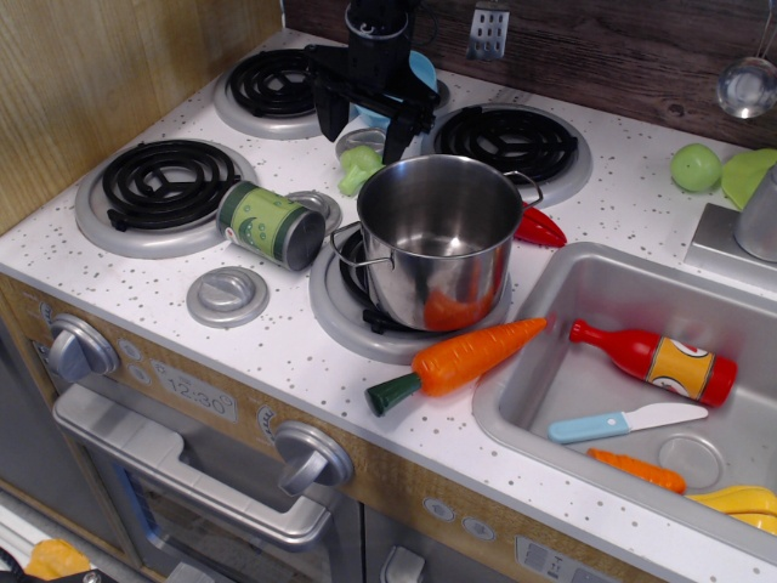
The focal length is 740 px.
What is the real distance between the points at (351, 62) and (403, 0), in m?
0.06
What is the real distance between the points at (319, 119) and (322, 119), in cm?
0.2
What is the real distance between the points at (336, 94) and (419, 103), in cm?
6.7
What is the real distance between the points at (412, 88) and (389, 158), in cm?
6.0
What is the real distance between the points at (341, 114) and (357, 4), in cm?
11.6
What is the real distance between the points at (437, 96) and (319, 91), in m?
0.09
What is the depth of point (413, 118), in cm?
51.2
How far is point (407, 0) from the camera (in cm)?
44.5
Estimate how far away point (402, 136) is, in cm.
52.1
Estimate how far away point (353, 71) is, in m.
0.50
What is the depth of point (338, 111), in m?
0.55
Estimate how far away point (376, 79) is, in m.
0.50
